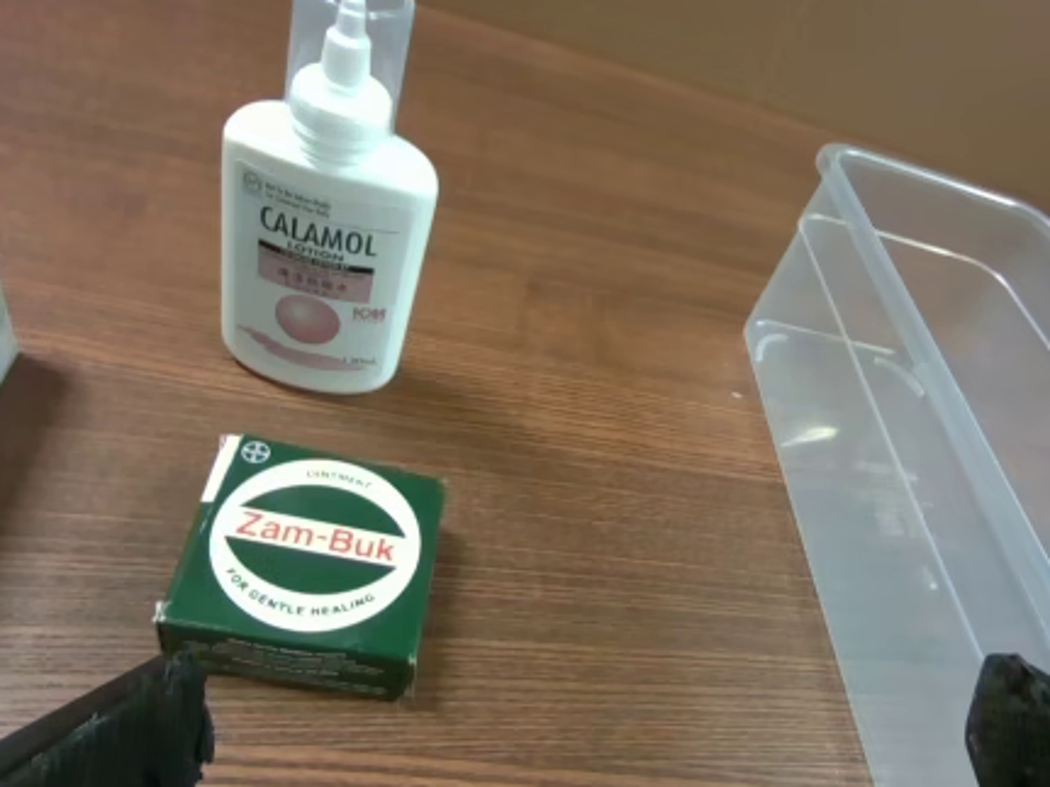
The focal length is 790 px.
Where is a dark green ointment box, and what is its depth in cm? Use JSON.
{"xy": [291, 607], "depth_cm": 20.4}
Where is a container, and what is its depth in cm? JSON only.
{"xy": [1026, 568], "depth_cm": 19.9}
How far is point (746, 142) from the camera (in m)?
0.566
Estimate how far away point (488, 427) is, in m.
0.304
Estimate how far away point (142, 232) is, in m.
0.311
